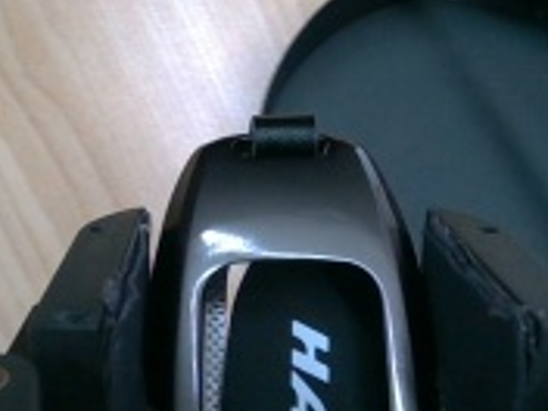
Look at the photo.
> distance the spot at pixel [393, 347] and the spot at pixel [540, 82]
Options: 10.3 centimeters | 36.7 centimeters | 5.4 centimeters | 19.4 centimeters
19.4 centimeters
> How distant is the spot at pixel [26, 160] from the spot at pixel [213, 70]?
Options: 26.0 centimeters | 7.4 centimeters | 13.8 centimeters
7.4 centimeters
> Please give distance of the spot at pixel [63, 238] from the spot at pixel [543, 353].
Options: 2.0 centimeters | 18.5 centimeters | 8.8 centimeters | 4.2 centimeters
18.5 centimeters
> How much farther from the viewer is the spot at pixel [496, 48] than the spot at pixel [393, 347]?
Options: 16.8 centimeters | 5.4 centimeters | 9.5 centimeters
16.8 centimeters
